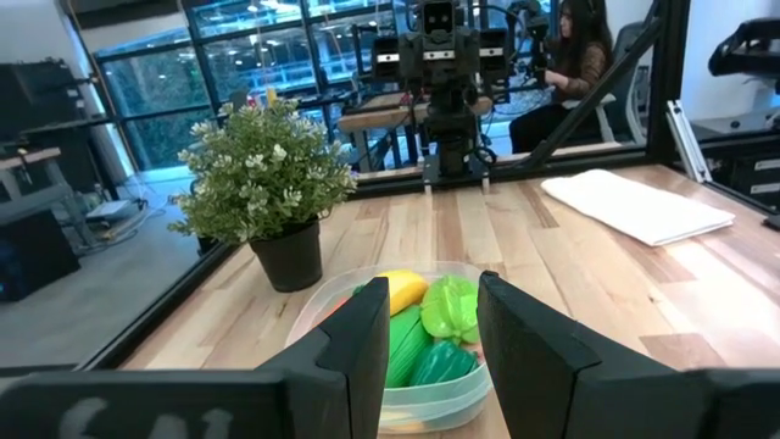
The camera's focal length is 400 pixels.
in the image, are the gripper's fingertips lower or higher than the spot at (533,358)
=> higher
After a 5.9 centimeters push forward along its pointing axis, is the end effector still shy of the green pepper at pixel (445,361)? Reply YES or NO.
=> YES
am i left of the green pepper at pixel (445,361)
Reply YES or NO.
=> YES
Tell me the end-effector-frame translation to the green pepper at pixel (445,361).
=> 2.5 centimeters to the right, 12.5 centimeters down, 12.4 centimeters forward
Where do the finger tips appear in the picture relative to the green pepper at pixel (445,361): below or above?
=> above
